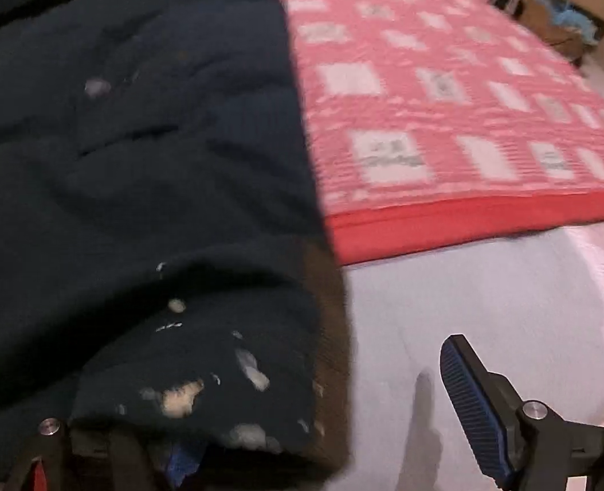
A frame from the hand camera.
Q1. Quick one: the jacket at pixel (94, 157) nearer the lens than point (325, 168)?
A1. Yes.

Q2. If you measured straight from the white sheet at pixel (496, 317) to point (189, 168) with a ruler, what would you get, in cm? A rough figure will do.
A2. 15cm.

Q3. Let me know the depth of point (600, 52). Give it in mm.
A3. 1902mm.

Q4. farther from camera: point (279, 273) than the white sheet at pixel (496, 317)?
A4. No.

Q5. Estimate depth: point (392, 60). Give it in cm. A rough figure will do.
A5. 26cm.

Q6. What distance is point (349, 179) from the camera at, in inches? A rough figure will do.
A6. 7in.

